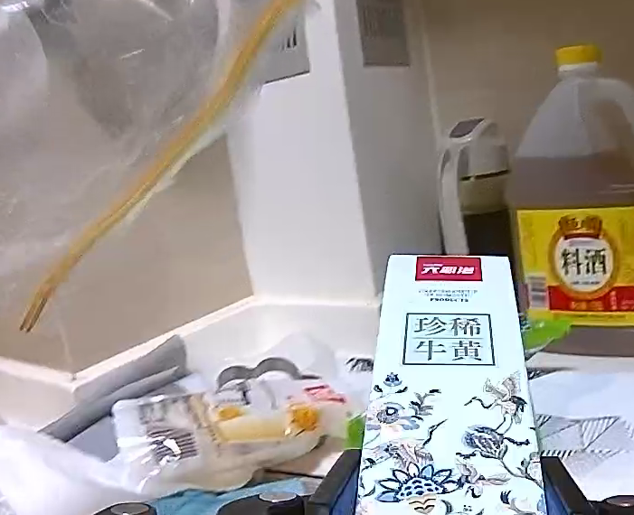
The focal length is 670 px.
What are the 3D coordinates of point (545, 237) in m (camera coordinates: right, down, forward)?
(0.174, -0.017, 0.500)

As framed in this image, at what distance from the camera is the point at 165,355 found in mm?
548

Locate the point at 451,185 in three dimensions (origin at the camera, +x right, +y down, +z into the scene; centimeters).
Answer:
(10.7, -5.9, 53.8)

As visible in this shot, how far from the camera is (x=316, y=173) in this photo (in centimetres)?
58.8

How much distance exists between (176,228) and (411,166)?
0.219m

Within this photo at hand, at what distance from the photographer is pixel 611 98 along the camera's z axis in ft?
1.547

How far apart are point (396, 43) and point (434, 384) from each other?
0.518m

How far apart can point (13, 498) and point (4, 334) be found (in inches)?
11.81

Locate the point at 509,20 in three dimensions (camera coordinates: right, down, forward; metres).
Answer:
(0.169, -0.222, 0.583)

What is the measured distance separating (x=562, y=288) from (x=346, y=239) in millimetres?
187

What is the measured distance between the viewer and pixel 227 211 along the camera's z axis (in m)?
0.642

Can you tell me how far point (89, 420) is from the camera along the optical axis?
19.43 inches

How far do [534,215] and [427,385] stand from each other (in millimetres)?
394

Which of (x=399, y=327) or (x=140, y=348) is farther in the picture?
(x=140, y=348)

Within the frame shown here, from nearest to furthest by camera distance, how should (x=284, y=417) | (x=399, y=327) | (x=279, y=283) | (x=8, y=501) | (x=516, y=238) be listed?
(x=399, y=327) < (x=8, y=501) < (x=284, y=417) < (x=516, y=238) < (x=279, y=283)

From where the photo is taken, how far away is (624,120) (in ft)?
1.531

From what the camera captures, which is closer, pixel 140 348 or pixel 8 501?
pixel 8 501

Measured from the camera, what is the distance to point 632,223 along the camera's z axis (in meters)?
0.455

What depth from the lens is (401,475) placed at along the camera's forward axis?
12.0 cm

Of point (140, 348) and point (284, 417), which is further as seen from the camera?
point (140, 348)

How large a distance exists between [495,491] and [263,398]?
0.947 feet

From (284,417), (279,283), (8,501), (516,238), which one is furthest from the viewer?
(279,283)

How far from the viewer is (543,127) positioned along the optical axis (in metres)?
0.499
